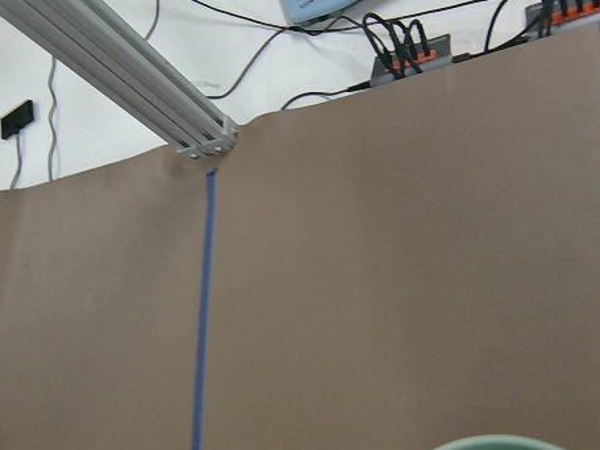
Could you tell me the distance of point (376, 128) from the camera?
60.4cm

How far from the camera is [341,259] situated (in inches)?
22.39

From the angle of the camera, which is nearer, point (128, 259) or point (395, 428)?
point (395, 428)

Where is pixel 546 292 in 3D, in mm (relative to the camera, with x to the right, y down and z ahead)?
(194, 53, 477)

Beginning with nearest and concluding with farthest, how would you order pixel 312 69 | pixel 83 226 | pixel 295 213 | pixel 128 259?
pixel 295 213, pixel 128 259, pixel 83 226, pixel 312 69

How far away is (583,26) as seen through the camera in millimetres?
546

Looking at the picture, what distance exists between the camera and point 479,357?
0.482 m

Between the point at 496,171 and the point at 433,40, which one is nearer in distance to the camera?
the point at 496,171

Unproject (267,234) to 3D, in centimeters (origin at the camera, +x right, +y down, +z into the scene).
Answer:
(-3.3, 1.0, 61.5)

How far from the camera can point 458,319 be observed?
1.642 feet

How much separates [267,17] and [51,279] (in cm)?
46.9

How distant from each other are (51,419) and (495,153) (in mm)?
536

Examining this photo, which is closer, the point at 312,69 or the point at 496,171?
the point at 496,171

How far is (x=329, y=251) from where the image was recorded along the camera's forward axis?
1.893 feet

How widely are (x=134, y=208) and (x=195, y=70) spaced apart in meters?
0.294

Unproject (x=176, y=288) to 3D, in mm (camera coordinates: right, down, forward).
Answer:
(-131, 68, 643)

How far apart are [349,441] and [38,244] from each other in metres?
0.483

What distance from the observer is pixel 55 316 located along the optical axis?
0.709 metres

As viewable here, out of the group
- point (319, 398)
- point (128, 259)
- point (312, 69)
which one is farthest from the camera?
point (312, 69)

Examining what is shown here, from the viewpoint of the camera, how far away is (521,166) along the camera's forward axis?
0.524 meters

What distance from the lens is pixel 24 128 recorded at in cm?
105.6

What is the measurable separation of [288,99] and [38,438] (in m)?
0.508
